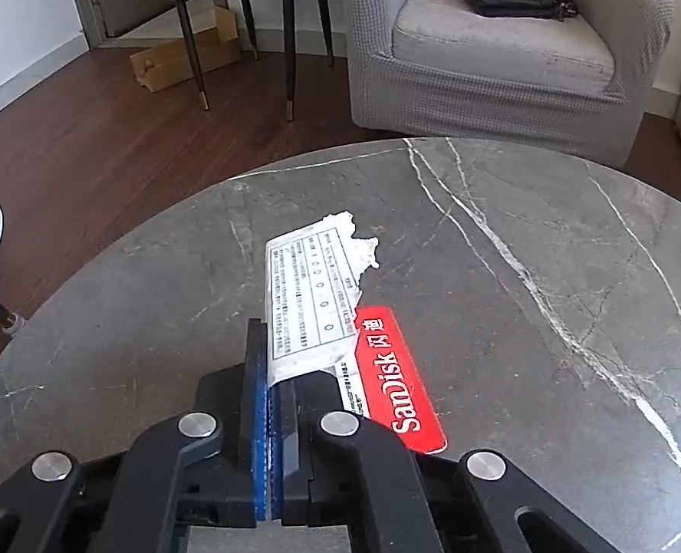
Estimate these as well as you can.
Need depth of the surface at <504, 317> from the camera. Report lengths in meters. -> 0.21 m
What distance separates the surface at <325, 282> from the camera? Report lengths in meters. -> 0.13 m
distance from camera to the surface at <24, 51>? Report lengths in meters. -> 1.57 m
Say the depth of the surface at <230, 24>. Report lengths in meters. -> 1.52 m
How far does the camera sit from the surface at <251, 70>? Report lengths in meters. -> 1.56 m
Does the gap between the lens and the surface at <4, 118> exceed 3 m? -> no
